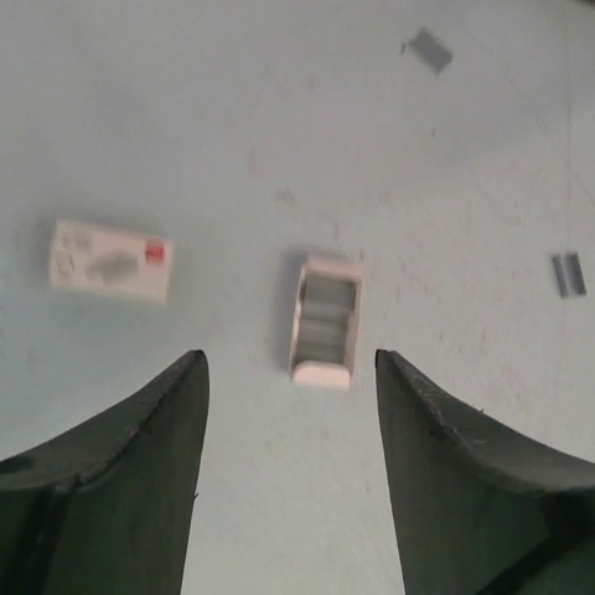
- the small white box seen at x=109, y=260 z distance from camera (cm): 24.9
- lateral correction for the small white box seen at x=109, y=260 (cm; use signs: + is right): -8.6
